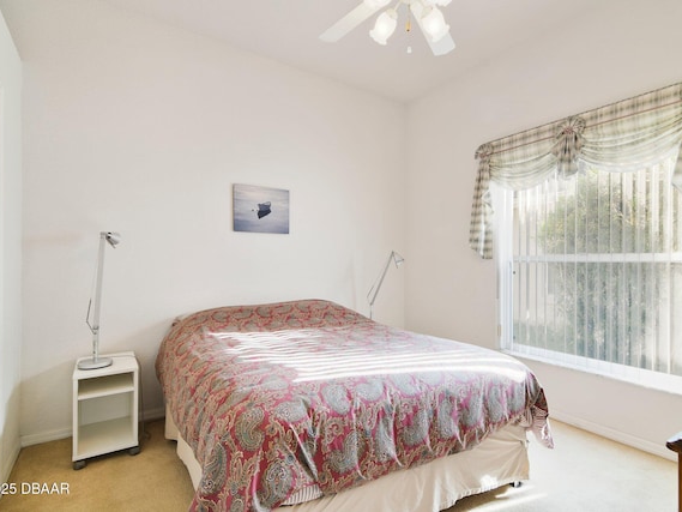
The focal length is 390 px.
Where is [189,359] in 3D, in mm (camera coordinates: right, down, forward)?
(-802, 550, 2090)

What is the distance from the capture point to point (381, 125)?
4.04 m

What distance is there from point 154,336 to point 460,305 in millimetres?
2573

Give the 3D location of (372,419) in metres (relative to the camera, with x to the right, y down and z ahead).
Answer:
(0.12, 0.62, 1.47)

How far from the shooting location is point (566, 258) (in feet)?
9.09

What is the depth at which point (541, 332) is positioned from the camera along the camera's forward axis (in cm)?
298

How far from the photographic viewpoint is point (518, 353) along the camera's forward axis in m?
3.12

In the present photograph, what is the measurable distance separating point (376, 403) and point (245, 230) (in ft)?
6.82

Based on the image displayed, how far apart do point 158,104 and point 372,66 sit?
1.79 meters

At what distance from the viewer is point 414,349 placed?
2.18 metres

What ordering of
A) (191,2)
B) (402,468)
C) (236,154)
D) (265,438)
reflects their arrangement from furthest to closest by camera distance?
(236,154), (191,2), (402,468), (265,438)

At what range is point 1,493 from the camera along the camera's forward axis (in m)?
1.91

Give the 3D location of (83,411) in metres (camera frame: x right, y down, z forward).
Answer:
(-1.67, 1.01, 2.58)

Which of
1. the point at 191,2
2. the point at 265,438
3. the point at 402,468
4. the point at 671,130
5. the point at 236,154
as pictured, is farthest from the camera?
the point at 236,154

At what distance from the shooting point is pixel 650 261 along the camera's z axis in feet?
7.65

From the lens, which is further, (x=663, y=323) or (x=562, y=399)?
(x=562, y=399)

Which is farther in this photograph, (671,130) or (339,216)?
(339,216)

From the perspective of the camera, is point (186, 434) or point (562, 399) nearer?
point (186, 434)

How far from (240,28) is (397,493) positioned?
3.16 metres

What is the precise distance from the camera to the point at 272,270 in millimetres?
3348

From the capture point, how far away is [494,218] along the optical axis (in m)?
3.29

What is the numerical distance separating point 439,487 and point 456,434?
0.24 metres

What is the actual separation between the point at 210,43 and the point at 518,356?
351 centimetres
